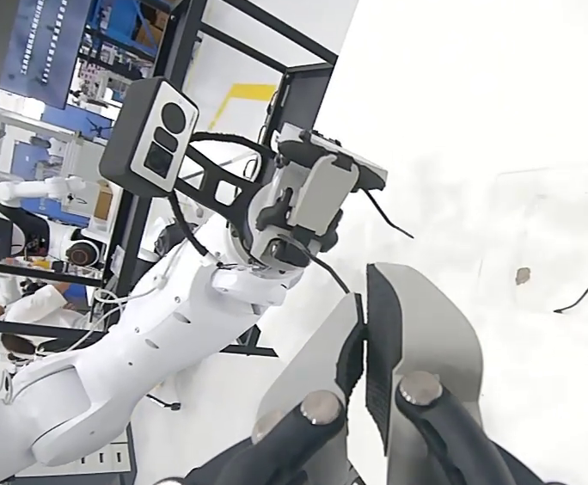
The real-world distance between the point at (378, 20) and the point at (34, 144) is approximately 369 centimeters.
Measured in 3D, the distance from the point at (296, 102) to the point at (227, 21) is 241 centimeters.
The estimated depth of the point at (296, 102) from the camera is 115 centimeters.
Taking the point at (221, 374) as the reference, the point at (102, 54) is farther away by 126 centimeters.
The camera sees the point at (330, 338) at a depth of 10 centimeters.
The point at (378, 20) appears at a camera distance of 54 centimeters.
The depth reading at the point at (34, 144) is 357 centimeters.
